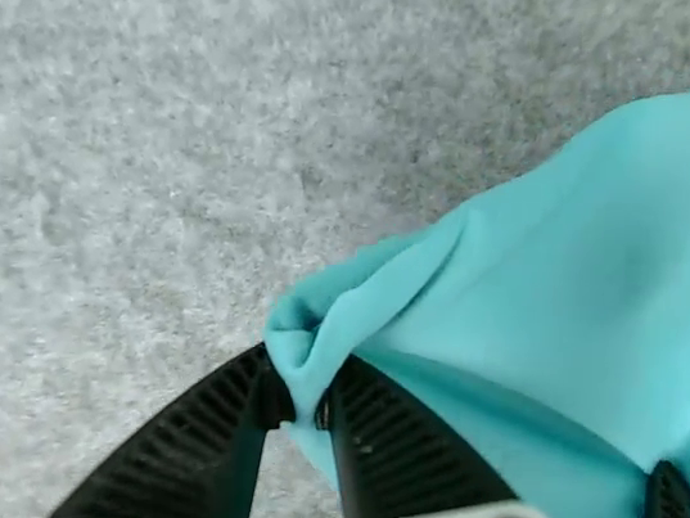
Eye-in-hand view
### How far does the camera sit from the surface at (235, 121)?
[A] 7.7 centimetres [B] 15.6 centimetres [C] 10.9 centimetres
[B]

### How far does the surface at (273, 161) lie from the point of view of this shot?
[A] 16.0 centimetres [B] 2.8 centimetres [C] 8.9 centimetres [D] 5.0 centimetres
[A]

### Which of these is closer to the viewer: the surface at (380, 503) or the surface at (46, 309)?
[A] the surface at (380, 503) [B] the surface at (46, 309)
[A]

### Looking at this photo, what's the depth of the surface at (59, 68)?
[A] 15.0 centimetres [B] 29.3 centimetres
[A]

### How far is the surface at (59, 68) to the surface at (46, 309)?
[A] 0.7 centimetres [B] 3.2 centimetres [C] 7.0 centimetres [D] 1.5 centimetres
[C]

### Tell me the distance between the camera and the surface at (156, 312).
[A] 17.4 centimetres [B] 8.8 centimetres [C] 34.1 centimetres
[A]

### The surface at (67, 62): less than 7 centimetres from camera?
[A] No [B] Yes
[A]

